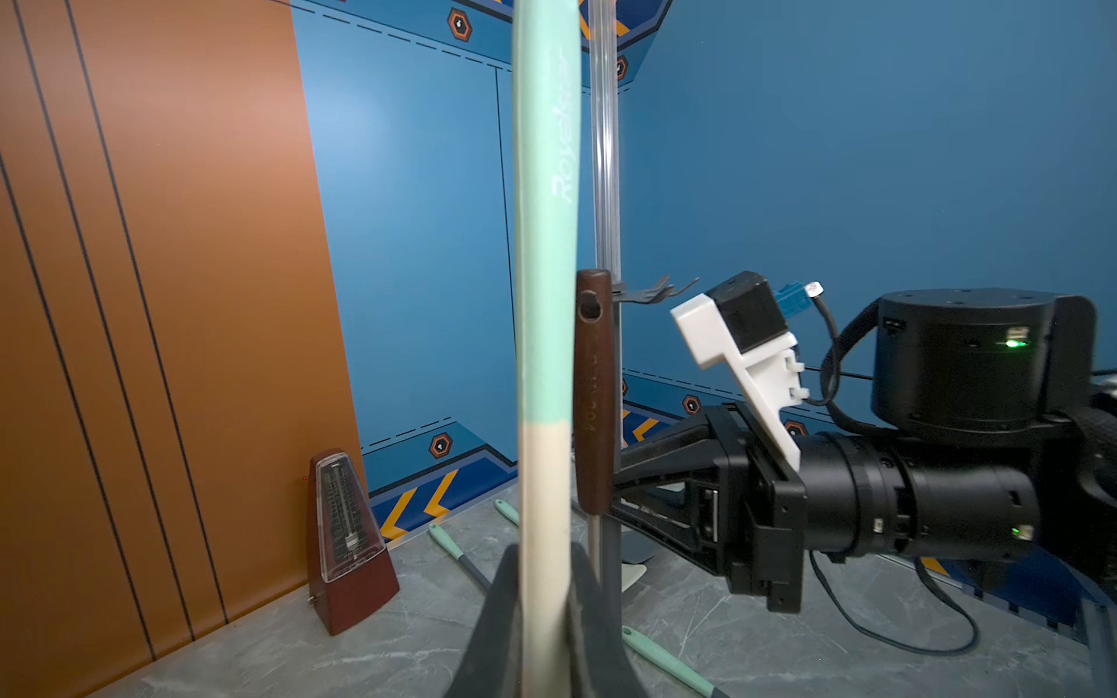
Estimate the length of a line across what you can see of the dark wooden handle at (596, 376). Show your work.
Actual span ≈ 11.4 cm
Opposite edges: (596, 269), (596, 515)
Span in pixels = 515 − 269 = 246 px
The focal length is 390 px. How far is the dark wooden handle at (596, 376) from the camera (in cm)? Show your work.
Distance from the camera = focal length × actual span / span in pixels = 390 × 11.4 / 246 = 18.1 cm
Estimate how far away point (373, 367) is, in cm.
63.2
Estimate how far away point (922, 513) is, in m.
0.183
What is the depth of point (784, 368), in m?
0.201
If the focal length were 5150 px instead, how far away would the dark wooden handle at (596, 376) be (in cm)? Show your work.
Distance from the camera = focal length × actual span / span in pixels = 5150 × 11.4 / 246 = 238.7 cm
